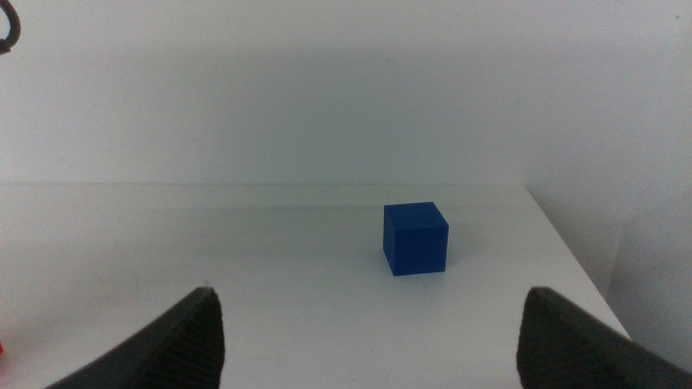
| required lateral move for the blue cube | Right |
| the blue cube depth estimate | 44cm |
